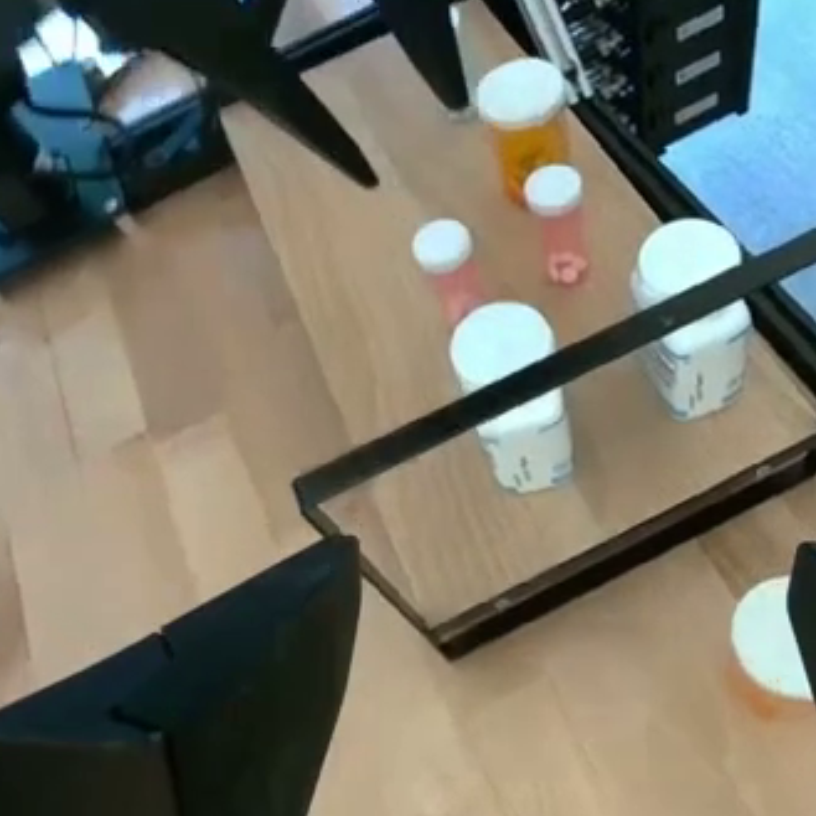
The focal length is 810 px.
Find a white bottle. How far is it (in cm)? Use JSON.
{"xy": [502, 343], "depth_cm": 30.6}
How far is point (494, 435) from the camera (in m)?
0.32
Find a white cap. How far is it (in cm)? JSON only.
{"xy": [524, 85], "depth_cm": 40.4}
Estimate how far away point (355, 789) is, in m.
0.36
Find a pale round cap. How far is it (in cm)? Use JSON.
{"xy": [760, 623], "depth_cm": 30.1}
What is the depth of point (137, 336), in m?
0.52
